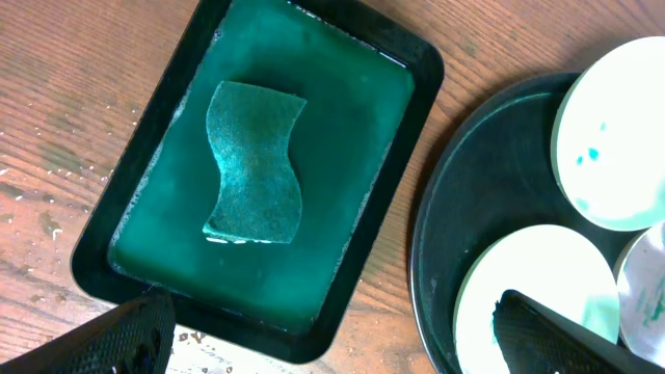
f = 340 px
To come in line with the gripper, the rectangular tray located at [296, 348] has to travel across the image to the right.
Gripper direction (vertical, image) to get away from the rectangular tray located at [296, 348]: up.
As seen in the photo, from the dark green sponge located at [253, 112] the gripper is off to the right.
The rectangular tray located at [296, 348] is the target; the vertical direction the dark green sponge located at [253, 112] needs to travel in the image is down.
